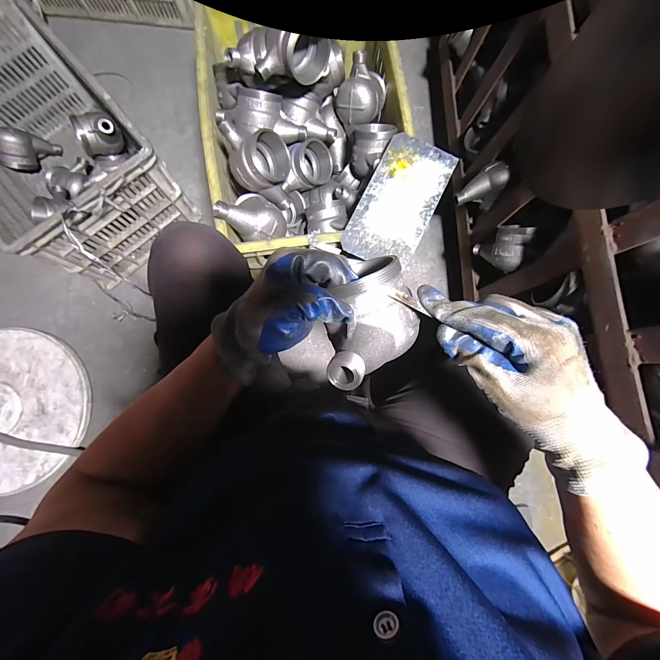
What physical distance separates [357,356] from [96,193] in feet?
1.990

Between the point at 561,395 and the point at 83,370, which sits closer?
the point at 561,395

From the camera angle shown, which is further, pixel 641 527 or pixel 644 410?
pixel 644 410

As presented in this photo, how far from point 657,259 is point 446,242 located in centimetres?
53.1

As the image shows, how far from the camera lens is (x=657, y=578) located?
0.213 m

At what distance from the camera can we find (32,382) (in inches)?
28.55

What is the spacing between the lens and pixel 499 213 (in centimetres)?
58.0

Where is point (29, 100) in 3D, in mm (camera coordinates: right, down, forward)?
(-711, -545, 726)

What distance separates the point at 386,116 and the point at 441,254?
369mm

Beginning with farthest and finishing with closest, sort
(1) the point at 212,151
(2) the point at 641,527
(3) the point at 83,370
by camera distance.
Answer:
(3) the point at 83,370
(1) the point at 212,151
(2) the point at 641,527

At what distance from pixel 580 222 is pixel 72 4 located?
51.80 inches

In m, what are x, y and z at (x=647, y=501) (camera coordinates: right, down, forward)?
(0.222, 0.120, 0.214)

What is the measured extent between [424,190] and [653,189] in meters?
0.282

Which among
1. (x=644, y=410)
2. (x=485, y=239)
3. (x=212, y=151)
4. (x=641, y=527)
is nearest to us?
(x=641, y=527)

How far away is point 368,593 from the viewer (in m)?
0.144

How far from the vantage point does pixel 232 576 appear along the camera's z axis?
141mm

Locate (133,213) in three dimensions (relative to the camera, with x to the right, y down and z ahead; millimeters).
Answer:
(-424, -251, 659)

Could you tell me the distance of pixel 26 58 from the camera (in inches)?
26.48

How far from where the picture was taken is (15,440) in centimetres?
70.7

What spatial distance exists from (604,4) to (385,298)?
0.478 m

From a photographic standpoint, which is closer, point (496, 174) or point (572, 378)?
point (572, 378)

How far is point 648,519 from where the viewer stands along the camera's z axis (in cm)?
21.6

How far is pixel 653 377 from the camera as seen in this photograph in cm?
33.4
